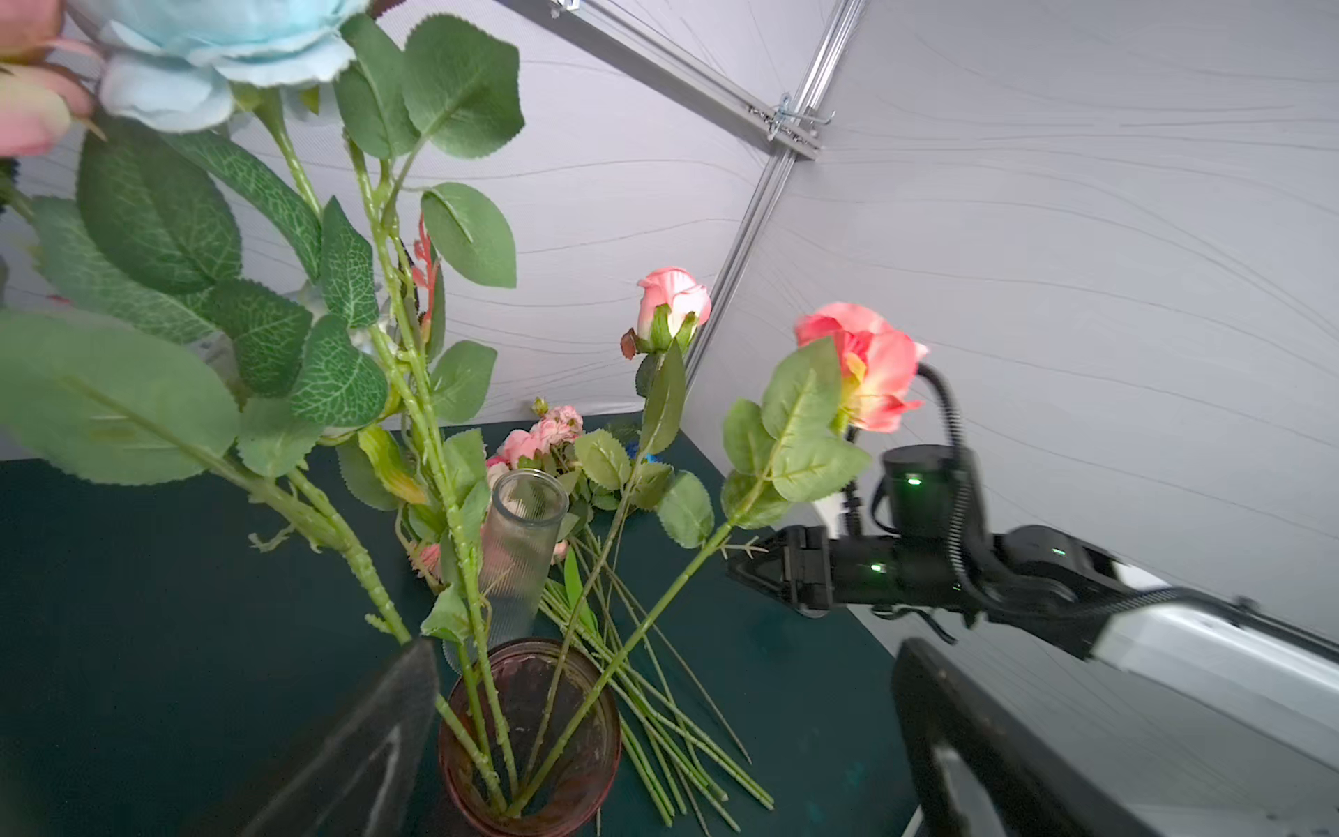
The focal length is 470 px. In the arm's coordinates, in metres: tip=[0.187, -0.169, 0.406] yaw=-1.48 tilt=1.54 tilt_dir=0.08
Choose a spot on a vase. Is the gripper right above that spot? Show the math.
Vase: at (574, 792)
Where the gripper would land: below the image
Offset right in the image ≈ 0.030 m
Offset up in the image ≈ 0.069 m
Image right, in the arm's axes = (cos(yaw), sin(yaw)) = (cos(-1.48), sin(-1.48)) = (0.091, -0.996)
Image up, in the arm's axes = (-sin(yaw), cos(yaw)) = (0.996, 0.091)
Move = offset right · image right + offset up · image up = 0.030 · (0.091, -0.996) + 0.069 · (0.996, 0.091) = (0.071, -0.024) m
Goal = tip + move = (0.187, -0.169) + (0.071, -0.024) = (0.258, -0.193) m
Length of the move = √(0.071² + (-0.024)²) = 0.075 m
Lined up (within 0.02 m)? 0.075 ≥ 0.02, so no
